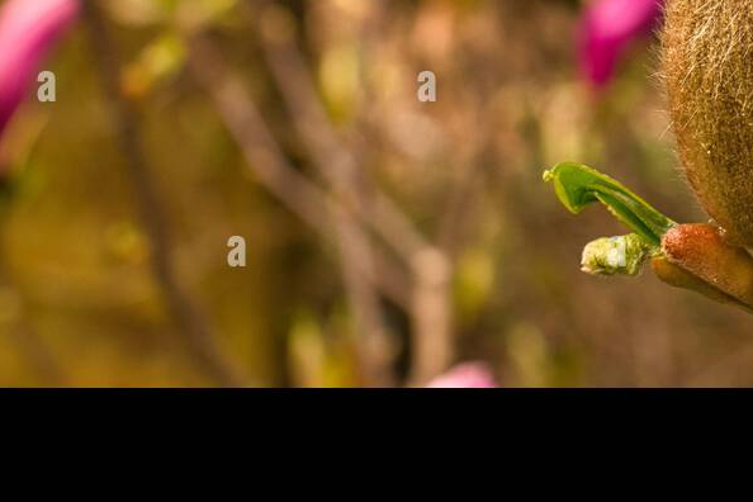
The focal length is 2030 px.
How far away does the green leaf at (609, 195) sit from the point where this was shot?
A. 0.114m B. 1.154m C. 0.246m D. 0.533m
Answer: C
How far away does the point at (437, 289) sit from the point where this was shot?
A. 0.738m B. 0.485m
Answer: B
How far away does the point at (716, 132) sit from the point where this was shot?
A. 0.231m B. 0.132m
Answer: A
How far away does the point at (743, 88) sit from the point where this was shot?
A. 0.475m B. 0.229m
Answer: B
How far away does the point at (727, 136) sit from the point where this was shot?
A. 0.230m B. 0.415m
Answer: A
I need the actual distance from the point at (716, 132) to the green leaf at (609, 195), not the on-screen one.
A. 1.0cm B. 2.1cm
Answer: B
